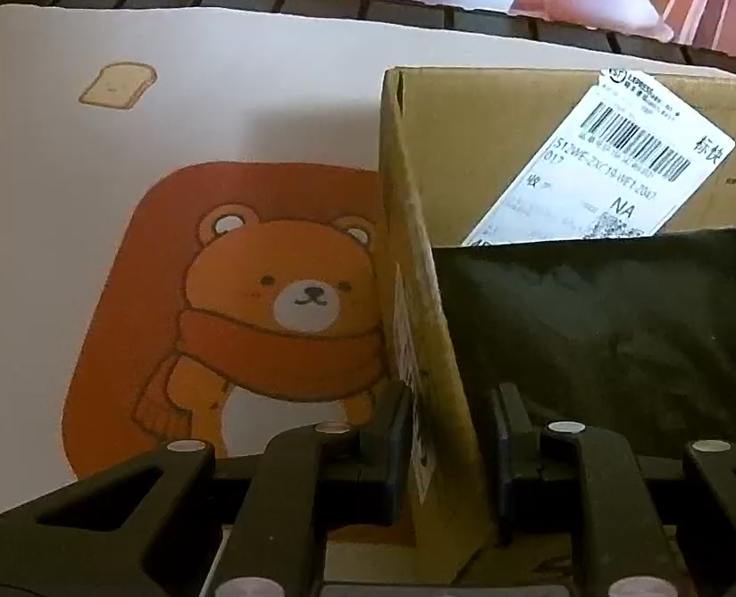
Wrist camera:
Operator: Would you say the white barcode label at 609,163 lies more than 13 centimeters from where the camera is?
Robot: yes
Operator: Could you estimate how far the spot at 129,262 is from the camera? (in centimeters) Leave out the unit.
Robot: 27.9
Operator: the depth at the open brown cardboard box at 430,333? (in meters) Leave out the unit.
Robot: 0.150
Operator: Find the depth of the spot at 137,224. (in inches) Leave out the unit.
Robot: 11.5
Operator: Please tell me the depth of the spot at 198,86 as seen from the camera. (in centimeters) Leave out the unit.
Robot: 35.9
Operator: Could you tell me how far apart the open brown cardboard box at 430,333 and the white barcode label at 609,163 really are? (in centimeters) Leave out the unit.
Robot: 13.7
